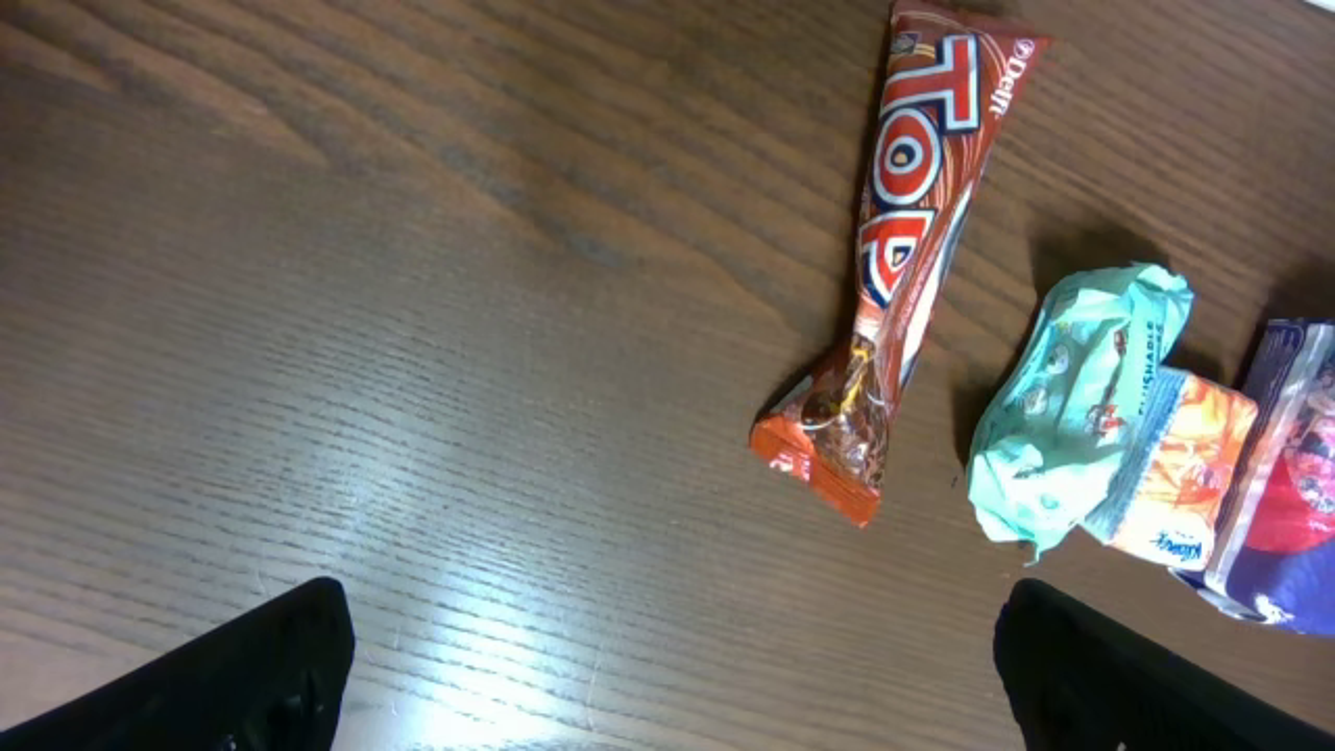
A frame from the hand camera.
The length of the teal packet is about 0.110 m.
